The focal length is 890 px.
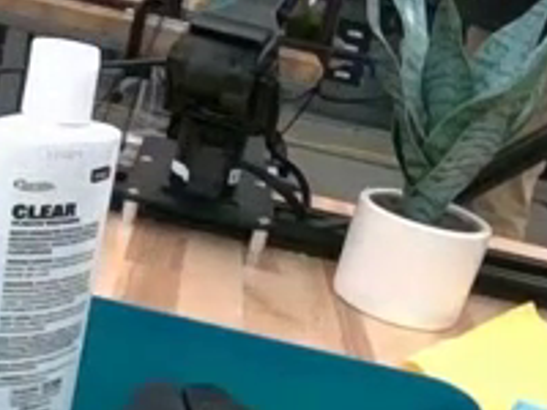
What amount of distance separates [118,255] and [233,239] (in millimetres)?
129

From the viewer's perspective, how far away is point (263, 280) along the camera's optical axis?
676 millimetres

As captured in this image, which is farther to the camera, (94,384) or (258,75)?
(258,75)

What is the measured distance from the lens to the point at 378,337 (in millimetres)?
633

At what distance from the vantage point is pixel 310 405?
1.369ft

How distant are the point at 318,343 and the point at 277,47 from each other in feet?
0.89

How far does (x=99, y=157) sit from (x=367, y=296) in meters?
0.37

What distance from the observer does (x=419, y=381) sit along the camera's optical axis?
0.41 m

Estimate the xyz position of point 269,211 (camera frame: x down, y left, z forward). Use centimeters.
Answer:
(0.6, 0.6, 75.2)

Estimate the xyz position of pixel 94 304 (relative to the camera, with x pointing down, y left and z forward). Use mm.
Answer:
(47, 84, 406)

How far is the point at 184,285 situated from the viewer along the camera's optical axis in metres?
0.62

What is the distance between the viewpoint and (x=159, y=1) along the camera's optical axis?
2315 mm

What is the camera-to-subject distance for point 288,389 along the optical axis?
41.6 centimetres

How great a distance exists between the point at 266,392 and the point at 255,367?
0.52 inches

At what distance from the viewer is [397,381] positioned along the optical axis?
0.41m

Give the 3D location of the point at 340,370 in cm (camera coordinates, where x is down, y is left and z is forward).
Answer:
(7.6, -2.9, 41.4)

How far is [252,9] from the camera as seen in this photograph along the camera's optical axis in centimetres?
74.3

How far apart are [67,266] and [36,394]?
0.06 metres

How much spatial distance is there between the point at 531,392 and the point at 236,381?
263mm
